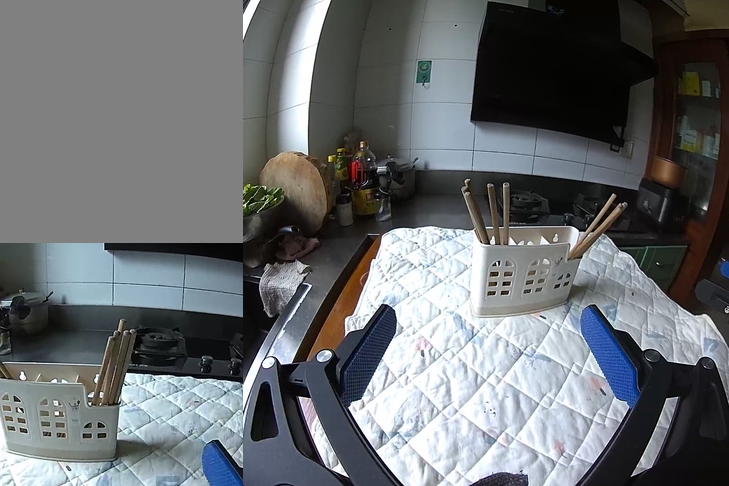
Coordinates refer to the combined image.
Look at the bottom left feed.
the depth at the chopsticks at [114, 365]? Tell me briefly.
Approximately 29.0 cm.
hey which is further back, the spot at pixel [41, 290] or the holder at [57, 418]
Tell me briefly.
I think the spot at pixel [41, 290].
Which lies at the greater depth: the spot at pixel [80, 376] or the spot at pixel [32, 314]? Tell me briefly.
The spot at pixel [32, 314] is farther.
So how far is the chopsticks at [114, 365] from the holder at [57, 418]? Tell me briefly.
Around 12.7 cm, point to point.
